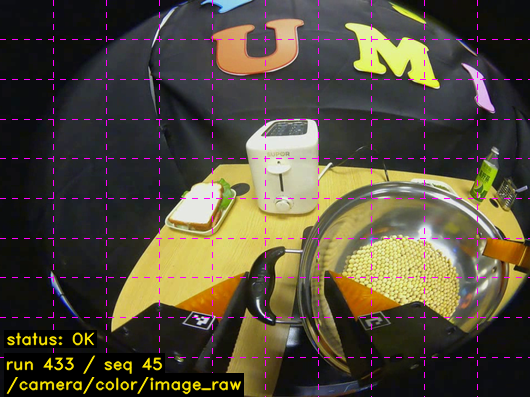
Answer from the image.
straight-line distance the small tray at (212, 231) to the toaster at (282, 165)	177 mm
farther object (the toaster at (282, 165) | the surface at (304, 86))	the surface at (304, 86)
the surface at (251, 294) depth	113 mm
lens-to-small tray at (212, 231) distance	302 mm
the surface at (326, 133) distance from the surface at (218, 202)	414 mm
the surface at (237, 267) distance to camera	246 mm
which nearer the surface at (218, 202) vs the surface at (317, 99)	the surface at (218, 202)
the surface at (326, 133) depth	508 mm
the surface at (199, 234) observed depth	316 mm
